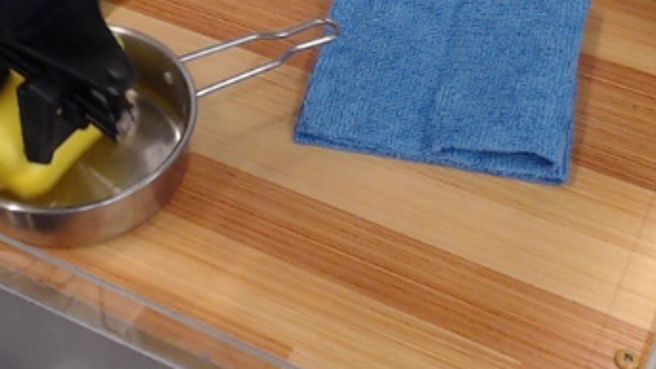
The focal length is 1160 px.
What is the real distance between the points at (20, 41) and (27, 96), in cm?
2.0
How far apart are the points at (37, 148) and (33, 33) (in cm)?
4.9
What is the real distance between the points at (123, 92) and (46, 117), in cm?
3.3
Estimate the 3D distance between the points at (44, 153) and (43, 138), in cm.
1.0
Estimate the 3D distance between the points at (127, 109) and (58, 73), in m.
0.025
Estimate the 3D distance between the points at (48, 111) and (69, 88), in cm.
1.0
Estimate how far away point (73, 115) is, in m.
0.384
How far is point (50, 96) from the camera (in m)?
0.371
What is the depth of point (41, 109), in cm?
37.4
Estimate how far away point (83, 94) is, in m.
0.377
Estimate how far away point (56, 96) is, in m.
0.371
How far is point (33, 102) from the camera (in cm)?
37.4
